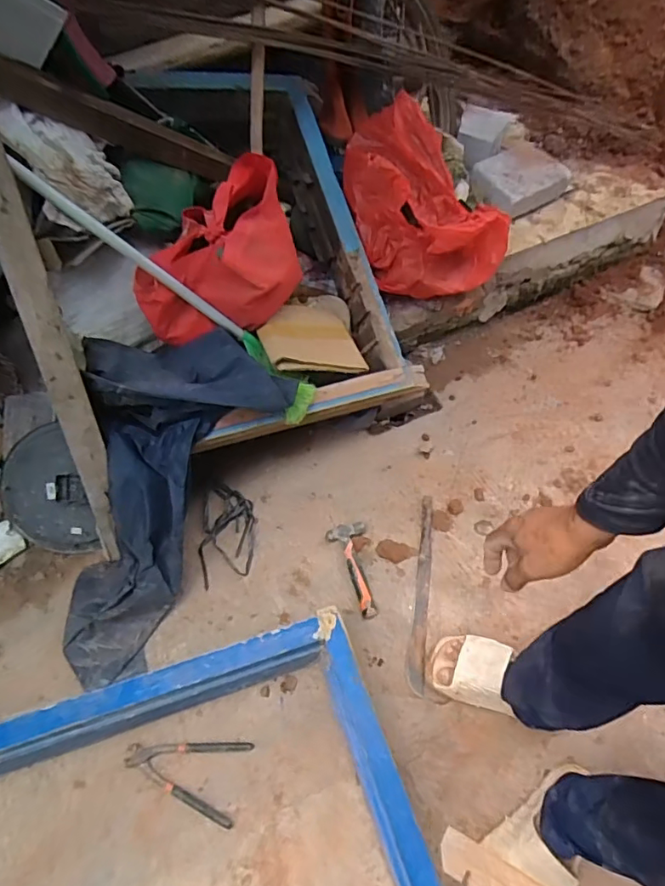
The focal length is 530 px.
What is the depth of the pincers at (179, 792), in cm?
93.4
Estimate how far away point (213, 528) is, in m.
1.171
